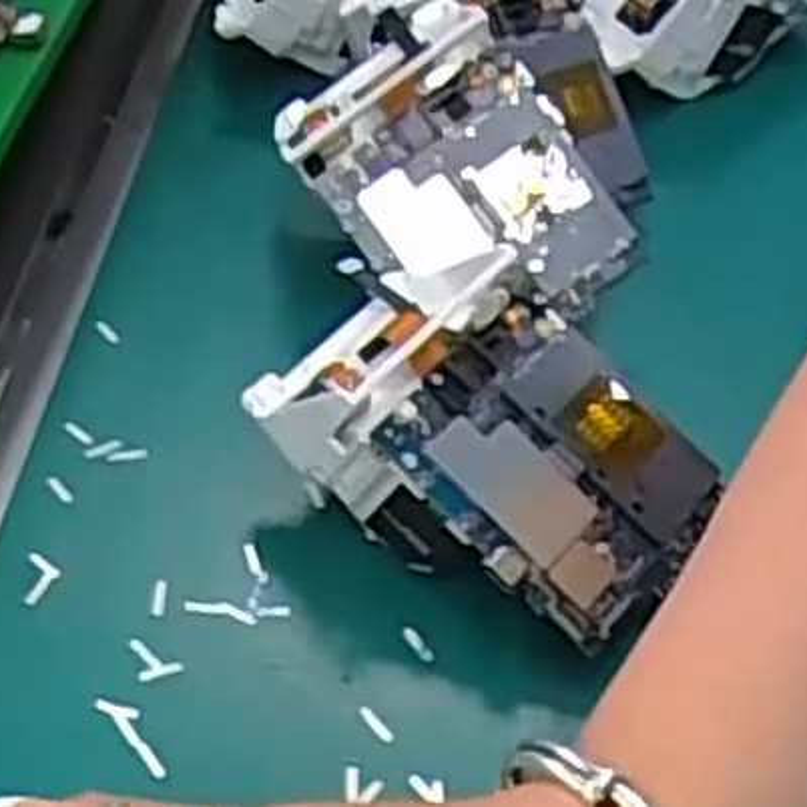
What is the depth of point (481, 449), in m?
0.385
